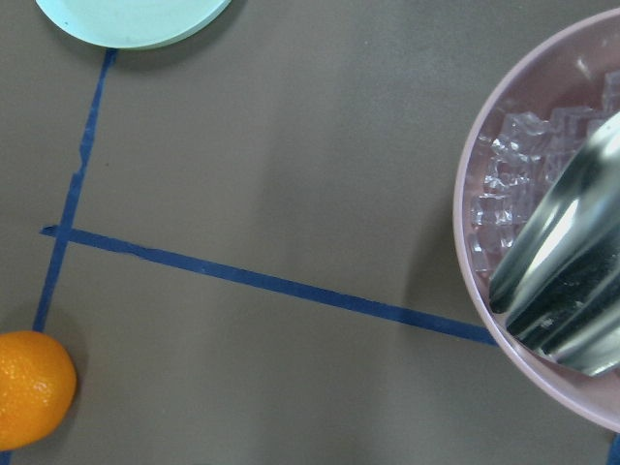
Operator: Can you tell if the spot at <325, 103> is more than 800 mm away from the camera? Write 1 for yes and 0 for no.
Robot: 0
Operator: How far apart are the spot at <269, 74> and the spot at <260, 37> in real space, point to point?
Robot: Best guess: 30 mm.
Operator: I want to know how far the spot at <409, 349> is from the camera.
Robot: Around 302 mm.
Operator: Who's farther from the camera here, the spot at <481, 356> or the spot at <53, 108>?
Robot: The spot at <53, 108> is further.
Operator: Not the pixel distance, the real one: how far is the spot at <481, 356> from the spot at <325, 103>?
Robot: The distance is about 205 mm.
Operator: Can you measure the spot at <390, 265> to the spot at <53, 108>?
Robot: The distance is about 285 mm.
